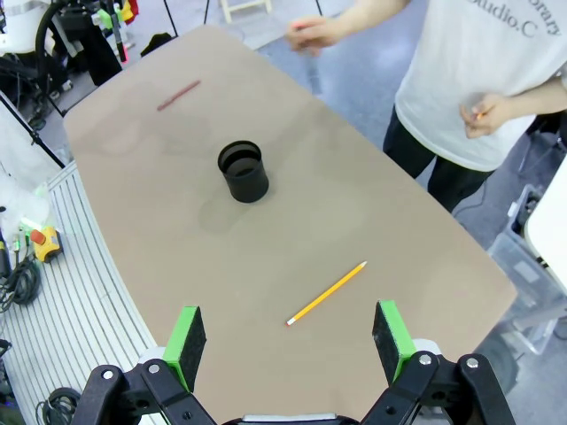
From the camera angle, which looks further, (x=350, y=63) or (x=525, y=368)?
(x=350, y=63)

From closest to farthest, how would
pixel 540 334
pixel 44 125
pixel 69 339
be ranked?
pixel 69 339
pixel 540 334
pixel 44 125

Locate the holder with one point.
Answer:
[244,171]

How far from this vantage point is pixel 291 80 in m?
0.78

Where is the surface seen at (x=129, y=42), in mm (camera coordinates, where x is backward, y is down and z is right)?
(-2538, -1746, -1507)

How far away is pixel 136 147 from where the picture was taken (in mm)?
741

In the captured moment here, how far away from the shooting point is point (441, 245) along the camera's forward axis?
0.56 m

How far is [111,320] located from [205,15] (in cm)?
265.0

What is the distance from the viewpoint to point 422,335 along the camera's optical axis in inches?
19.68

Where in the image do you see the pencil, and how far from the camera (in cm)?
[327,293], 54.6 cm

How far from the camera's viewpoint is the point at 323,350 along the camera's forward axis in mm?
511

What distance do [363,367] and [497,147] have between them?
0.60 meters

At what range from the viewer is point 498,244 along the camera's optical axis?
1341 millimetres

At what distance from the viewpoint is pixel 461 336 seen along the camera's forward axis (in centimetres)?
48.8

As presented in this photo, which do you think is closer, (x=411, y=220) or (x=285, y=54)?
(x=411, y=220)

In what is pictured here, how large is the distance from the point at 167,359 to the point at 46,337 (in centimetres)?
90.8

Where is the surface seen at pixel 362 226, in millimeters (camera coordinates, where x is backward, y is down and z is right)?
(-597, 10, 149)

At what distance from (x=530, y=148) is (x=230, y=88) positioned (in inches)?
78.75

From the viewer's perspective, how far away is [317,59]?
215.2 centimetres
